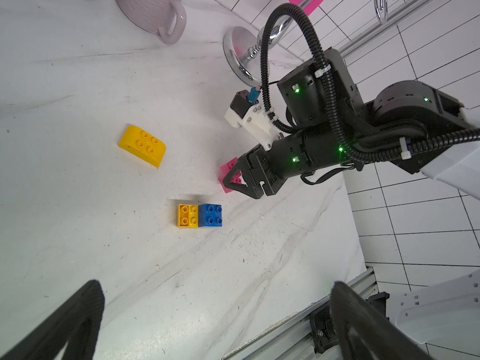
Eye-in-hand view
In the camera's image, would moving the yellow lego brick @ (x=137, y=142) straight to the right head it toward the blue brick @ (x=211, y=211)? Return JSON.
Answer: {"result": "yes"}
With pixel x growing to the right, is the yellow lego brick @ (x=137, y=142)'s x-coordinate smaller or larger than the gripper's in the camera image? Return JSON.
Answer: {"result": "smaller"}
